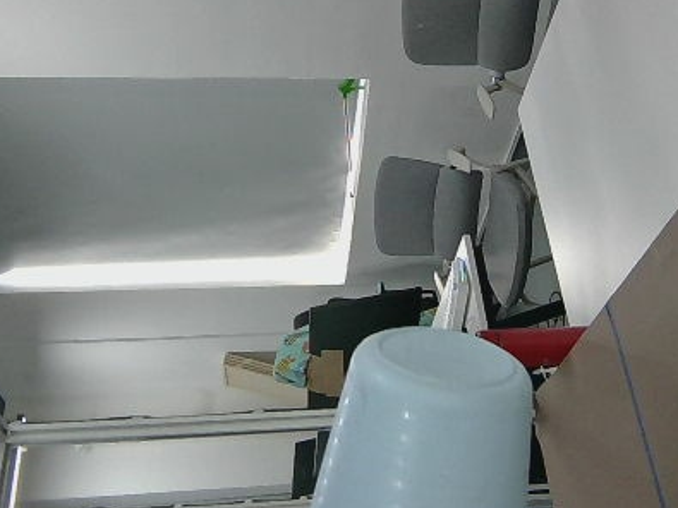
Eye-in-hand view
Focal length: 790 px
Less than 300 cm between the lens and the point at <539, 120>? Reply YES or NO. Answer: YES.
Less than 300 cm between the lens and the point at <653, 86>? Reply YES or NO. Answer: YES.
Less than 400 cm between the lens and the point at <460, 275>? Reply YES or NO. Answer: YES.
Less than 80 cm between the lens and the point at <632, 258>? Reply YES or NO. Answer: NO.
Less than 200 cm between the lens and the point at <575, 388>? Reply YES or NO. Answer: YES.
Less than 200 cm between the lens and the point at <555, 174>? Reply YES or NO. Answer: YES.
